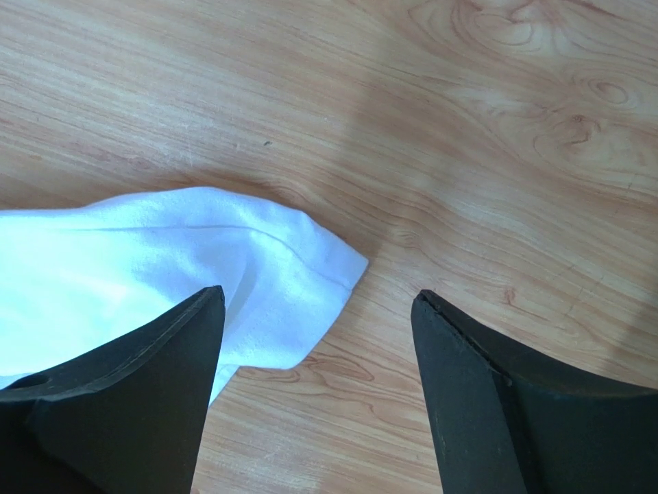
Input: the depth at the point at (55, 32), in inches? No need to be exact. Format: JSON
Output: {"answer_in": 7}
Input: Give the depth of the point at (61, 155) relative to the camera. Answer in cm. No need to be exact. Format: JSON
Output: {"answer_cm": 19}
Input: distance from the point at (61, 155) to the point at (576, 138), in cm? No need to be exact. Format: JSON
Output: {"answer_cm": 22}
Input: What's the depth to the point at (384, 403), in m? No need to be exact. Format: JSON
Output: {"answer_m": 0.23}
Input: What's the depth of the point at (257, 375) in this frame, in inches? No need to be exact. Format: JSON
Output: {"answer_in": 9}
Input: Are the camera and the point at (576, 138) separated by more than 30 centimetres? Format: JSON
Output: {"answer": false}
